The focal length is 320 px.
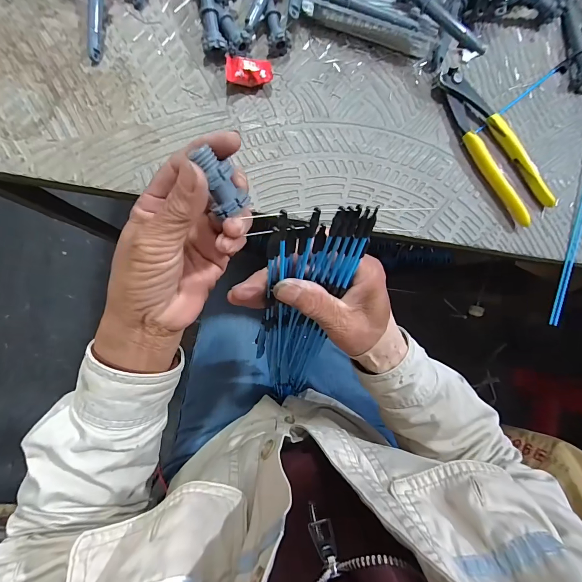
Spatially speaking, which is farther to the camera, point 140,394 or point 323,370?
point 323,370

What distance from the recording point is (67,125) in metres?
0.276

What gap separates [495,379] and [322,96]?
1.064 metres

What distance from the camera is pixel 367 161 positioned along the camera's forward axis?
0.308 m

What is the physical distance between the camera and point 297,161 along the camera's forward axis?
301mm

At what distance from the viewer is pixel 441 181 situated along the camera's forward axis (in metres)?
0.317

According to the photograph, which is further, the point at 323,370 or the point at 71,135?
the point at 323,370

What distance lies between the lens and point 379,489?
20.1 cm

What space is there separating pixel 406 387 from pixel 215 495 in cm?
16.1

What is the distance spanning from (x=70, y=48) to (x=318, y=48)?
0.718 feet

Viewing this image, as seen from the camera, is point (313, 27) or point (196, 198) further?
point (313, 27)

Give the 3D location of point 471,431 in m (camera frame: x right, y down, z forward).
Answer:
(0.158, 0.122, 0.283)

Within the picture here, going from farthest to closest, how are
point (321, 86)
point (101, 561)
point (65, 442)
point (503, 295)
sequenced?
point (503, 295) → point (321, 86) → point (65, 442) → point (101, 561)

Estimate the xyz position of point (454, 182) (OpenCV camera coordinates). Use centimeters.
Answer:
(15.9, -10.6, 31.8)

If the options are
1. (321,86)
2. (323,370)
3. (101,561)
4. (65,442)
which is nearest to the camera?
(101,561)

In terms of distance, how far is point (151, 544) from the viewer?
166mm

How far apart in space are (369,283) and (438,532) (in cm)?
15.3

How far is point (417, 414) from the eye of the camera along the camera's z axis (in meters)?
0.274

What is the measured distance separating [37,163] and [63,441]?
22.3cm

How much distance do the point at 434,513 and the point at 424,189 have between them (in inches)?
10.39

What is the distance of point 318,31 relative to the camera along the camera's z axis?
1.014ft

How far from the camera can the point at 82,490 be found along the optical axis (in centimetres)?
23.3

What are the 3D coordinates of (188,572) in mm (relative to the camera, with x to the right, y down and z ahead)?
(-48, 132, 153)
